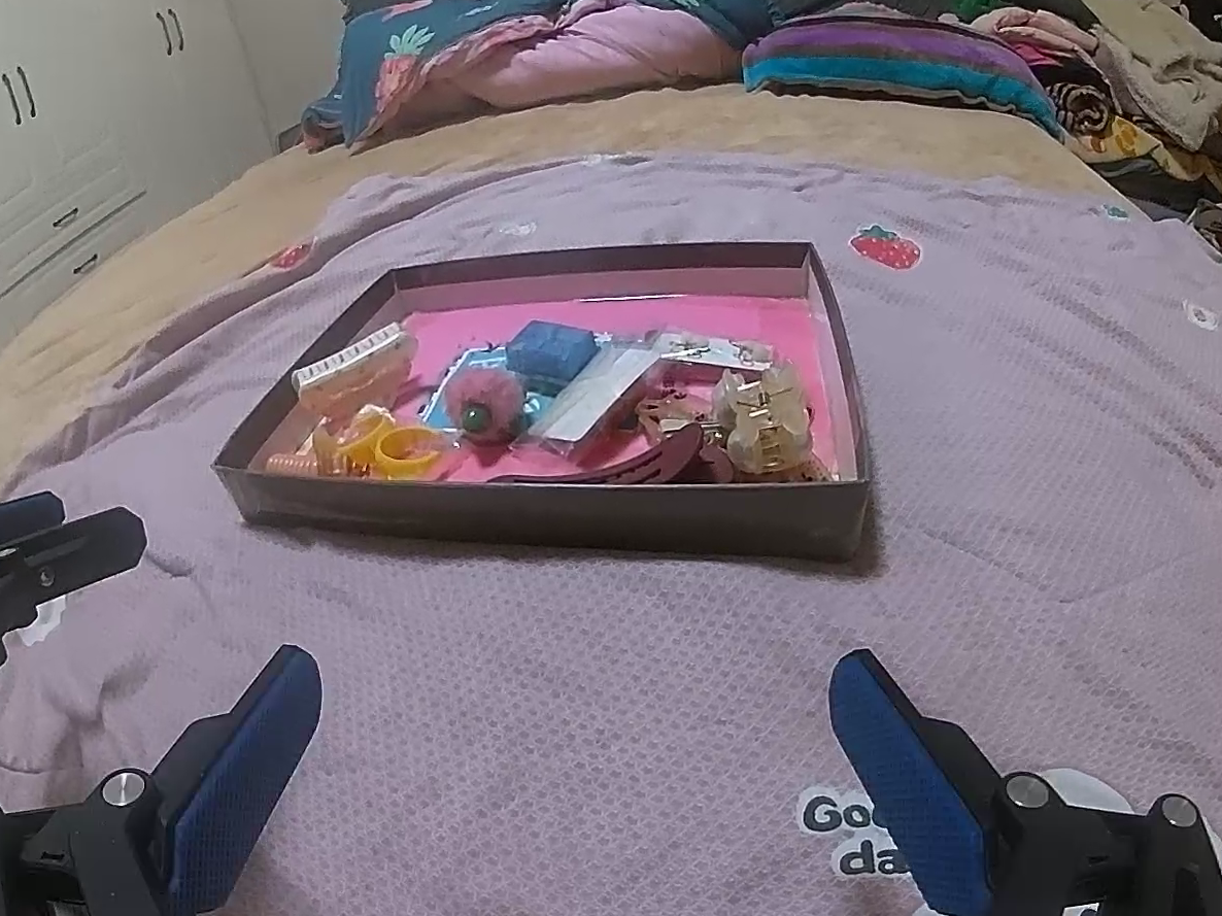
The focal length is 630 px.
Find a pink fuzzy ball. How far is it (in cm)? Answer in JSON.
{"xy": [479, 401], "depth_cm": 29.8}
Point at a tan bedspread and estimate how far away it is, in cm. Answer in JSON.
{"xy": [78, 340], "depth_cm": 71.4}
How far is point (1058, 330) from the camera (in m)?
0.308
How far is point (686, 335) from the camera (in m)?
0.336
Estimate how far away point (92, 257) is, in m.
1.730
